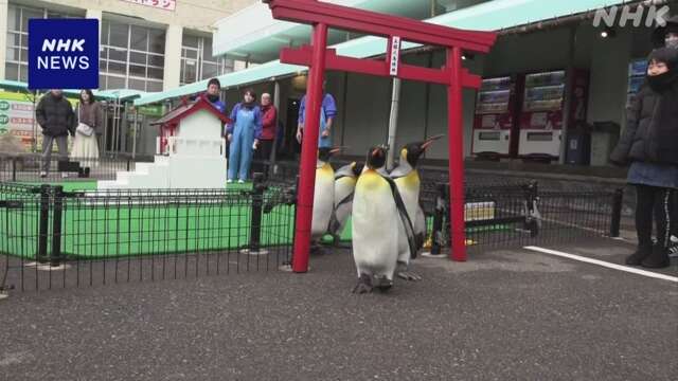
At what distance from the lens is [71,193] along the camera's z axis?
4473 mm

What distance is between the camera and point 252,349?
125 inches

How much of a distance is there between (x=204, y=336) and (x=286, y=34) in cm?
1719

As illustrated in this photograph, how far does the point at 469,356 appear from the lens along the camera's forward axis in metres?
3.23

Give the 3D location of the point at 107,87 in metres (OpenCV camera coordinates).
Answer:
(-12.92, -5.76, 33.19)

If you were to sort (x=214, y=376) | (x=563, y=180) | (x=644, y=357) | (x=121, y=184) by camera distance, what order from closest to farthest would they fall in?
(x=214, y=376)
(x=644, y=357)
(x=121, y=184)
(x=563, y=180)

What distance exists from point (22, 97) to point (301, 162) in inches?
852

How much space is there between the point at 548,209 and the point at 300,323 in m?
5.26

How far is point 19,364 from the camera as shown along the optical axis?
2.86 m

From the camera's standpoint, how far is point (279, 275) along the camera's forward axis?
16.0 feet

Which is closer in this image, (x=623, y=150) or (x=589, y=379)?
(x=589, y=379)

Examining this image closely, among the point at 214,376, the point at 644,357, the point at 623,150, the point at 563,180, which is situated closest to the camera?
the point at 214,376

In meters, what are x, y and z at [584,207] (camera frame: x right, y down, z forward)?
(3.31, 0.24, 8.02)

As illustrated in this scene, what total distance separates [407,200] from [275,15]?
5.93ft

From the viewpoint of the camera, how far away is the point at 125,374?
9.16 feet

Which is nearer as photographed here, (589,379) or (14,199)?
(589,379)

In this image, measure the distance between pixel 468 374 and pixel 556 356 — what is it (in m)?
0.64

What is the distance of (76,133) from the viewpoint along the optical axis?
12867 millimetres

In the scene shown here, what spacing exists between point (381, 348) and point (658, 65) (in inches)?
158

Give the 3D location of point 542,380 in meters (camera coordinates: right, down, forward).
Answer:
(1.01, 0.94, 2.95)

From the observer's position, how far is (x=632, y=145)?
226 inches

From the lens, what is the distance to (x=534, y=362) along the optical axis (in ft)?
10.5

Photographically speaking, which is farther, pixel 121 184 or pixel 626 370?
pixel 121 184
